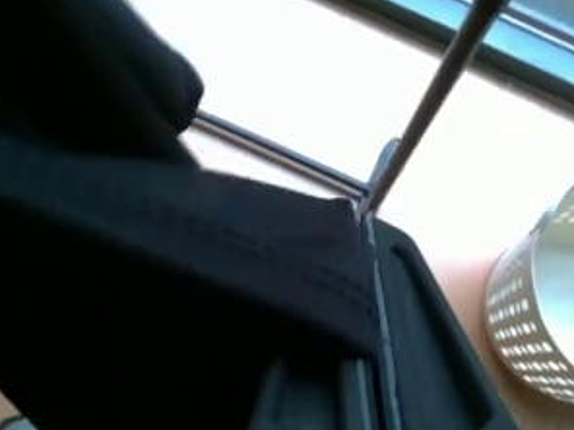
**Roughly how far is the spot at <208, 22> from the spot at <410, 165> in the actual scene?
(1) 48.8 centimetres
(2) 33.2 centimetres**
(1)

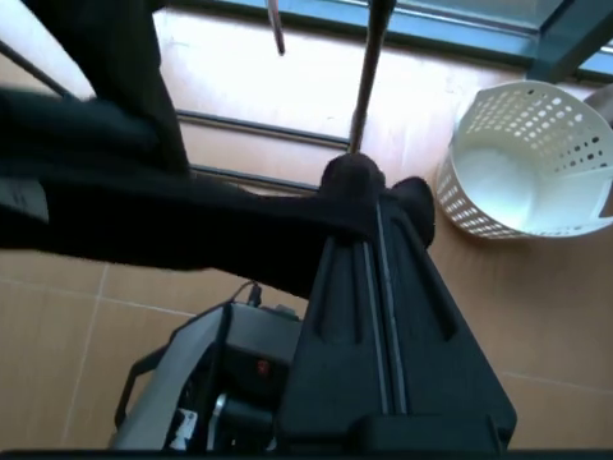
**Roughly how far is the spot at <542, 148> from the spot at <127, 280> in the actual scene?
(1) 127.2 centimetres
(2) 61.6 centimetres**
(1)

